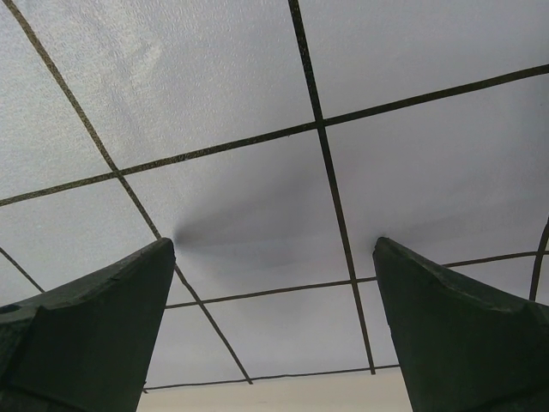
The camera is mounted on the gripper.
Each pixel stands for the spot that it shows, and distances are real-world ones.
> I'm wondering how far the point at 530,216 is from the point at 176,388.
254 mm
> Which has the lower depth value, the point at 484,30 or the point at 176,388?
the point at 484,30
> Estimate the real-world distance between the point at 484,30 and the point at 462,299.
82 mm
